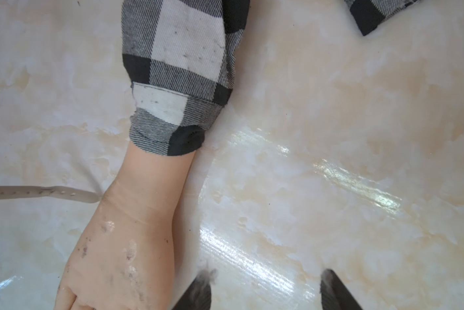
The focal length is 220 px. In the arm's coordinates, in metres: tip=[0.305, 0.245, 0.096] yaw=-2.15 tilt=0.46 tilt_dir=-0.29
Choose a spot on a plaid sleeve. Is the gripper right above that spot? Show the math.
Plaid sleeve: pixel (186, 6)
Where the gripper would land: (276, 227)
Offset right in the image ≈ -0.053 m
Offset up in the image ≈ 0.139 m
Image right, in the arm's axes = (cos(yaw), sin(yaw)) = (cos(-2.15), sin(-2.15)) = (-0.547, -0.837)
Image up, in the arm's axes = (-sin(yaw), cos(yaw)) = (0.837, -0.547)
Move = offset right × image right + offset up × image up = -0.053 × (-0.547, -0.837) + 0.139 × (0.837, -0.547) = (0.145, -0.032) m
New position = tip + move = (0.305, 0.245) + (0.145, -0.032) = (0.450, 0.213) m
Length of the move = √(0.145² + (-0.032)²) = 0.148 m
Lined up (within 0.02 m)? 0.148 ≥ 0.02, so no
